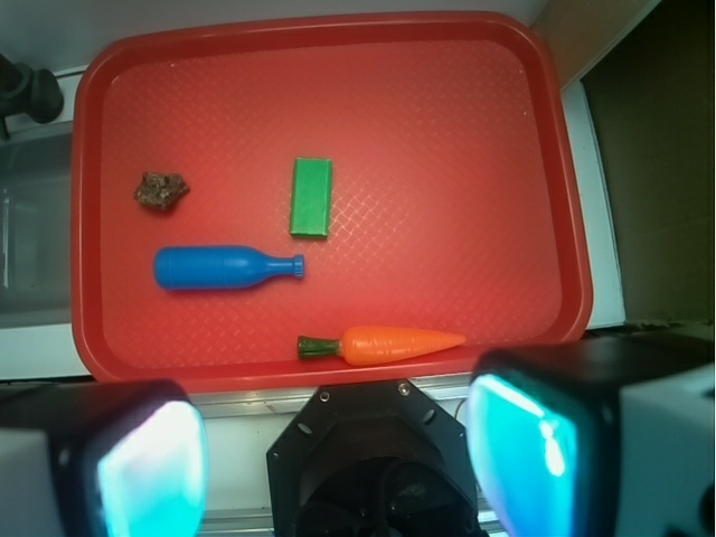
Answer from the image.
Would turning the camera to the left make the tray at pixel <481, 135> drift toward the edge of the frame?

yes

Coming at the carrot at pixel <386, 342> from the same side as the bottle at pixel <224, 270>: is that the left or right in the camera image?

left

